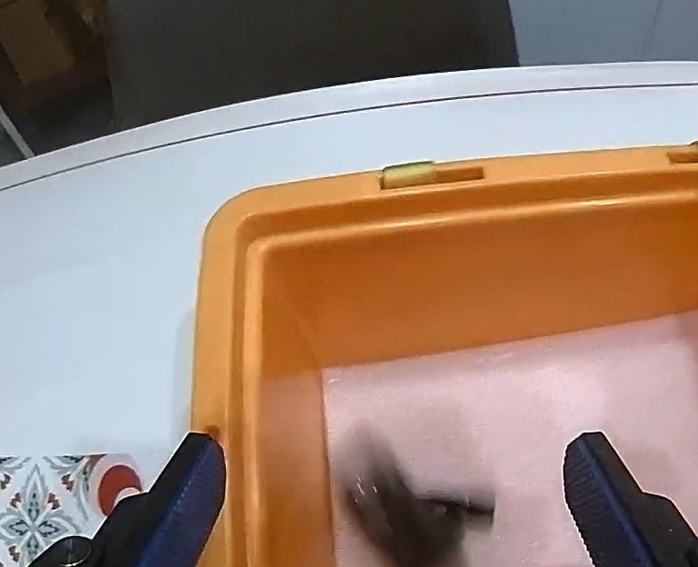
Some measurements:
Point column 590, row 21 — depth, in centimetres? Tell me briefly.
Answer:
Relative to the camera, point column 590, row 21 sits at a depth of 81.3 centimetres.
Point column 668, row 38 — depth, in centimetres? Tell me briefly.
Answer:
Relative to the camera, point column 668, row 38 sits at a depth of 84.7 centimetres.
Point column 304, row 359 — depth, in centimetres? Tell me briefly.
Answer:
Relative to the camera, point column 304, row 359 sits at a depth of 26.9 centimetres.
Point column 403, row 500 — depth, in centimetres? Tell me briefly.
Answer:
Relative to the camera, point column 403, row 500 sits at a depth of 27.4 centimetres.
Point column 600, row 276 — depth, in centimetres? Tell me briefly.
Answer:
Relative to the camera, point column 600, row 276 sits at a depth of 25.2 centimetres.
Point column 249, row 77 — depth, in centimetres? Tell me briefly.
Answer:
Relative to the camera, point column 249, row 77 sits at a depth of 48.8 centimetres.
